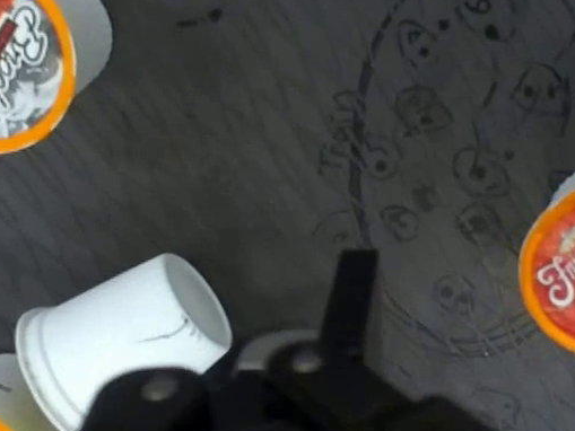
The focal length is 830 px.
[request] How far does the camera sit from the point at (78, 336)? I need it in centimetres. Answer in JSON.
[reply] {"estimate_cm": 24.4}
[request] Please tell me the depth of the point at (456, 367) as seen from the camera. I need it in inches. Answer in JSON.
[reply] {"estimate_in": 10.4}
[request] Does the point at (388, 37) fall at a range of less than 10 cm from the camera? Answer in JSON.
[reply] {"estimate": false}
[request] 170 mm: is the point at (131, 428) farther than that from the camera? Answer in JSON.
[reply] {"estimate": false}
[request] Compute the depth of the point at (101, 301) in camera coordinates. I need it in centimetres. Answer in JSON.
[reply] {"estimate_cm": 24.7}
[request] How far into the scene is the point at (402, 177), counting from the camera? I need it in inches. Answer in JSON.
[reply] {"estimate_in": 9.8}
